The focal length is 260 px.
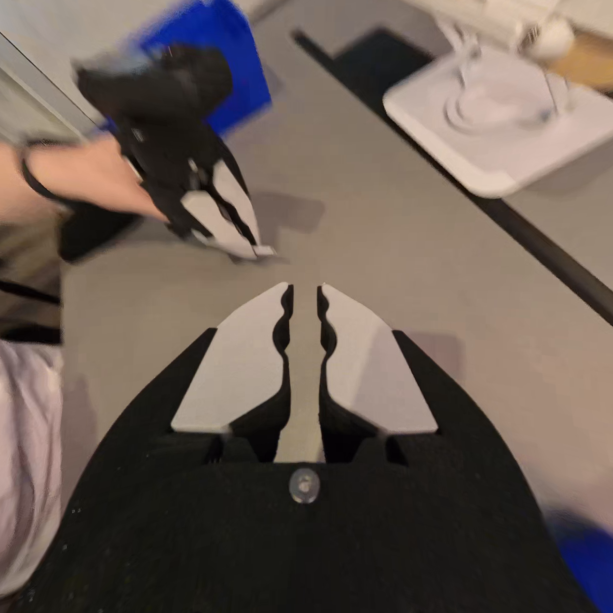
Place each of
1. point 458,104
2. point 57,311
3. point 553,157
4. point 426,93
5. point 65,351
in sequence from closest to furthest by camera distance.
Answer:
point 553,157 → point 458,104 → point 426,93 → point 65,351 → point 57,311

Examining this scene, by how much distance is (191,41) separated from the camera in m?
0.472

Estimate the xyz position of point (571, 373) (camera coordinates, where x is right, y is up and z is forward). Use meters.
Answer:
(0.214, -0.054, 0.208)

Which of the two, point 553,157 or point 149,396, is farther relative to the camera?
point 553,157

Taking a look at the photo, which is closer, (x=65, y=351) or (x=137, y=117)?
(x=137, y=117)

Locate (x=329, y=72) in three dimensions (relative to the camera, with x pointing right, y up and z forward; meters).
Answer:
(0.038, 0.393, 0.432)

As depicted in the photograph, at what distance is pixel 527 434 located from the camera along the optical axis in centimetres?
20.3

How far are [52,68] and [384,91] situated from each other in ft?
9.322

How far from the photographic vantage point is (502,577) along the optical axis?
0.128 ft

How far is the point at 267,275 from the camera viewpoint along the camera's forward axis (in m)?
0.331

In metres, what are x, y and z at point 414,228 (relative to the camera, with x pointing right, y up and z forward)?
(0.123, 0.088, 0.293)

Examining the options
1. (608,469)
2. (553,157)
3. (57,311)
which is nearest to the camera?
(608,469)

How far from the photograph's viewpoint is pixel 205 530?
1.69 inches

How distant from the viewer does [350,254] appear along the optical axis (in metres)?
0.305

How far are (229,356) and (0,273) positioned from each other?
2772mm

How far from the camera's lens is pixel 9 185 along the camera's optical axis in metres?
0.259

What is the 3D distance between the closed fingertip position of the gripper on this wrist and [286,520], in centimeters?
10.9

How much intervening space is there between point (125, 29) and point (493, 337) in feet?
9.884

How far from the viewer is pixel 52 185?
0.252 metres

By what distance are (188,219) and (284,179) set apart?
19.7 centimetres

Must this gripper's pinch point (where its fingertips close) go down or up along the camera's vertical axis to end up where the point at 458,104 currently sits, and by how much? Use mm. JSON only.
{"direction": "up", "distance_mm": 242}

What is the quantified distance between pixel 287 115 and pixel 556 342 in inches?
18.58

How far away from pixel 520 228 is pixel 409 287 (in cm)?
12.3

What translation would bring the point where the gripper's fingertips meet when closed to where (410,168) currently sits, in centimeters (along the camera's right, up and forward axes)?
(13.1, 16.3, 17.9)

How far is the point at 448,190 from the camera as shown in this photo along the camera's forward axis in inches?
11.70

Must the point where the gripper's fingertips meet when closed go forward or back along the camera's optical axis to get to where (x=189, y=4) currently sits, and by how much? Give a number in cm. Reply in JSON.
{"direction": "forward", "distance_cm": 30.0}

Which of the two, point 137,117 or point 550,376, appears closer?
point 137,117
